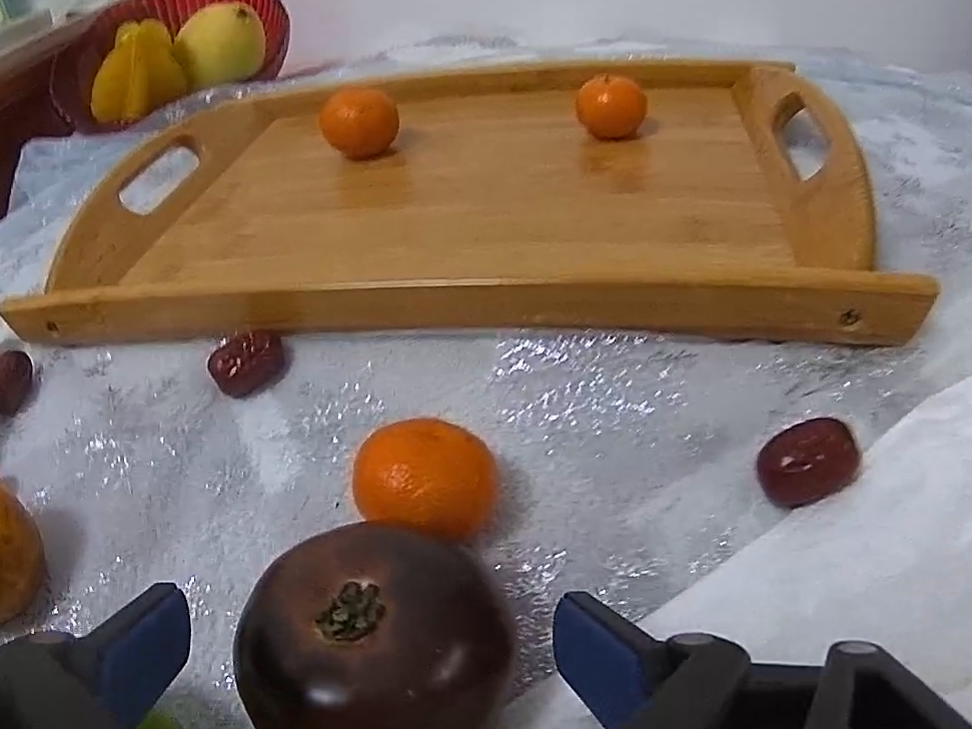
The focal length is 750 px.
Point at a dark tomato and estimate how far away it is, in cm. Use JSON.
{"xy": [376, 652], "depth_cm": 13.1}
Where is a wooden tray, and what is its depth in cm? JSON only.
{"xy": [482, 220], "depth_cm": 30.8}
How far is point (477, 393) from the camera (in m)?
0.24
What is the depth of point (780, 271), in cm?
20.9
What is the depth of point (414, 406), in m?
0.24
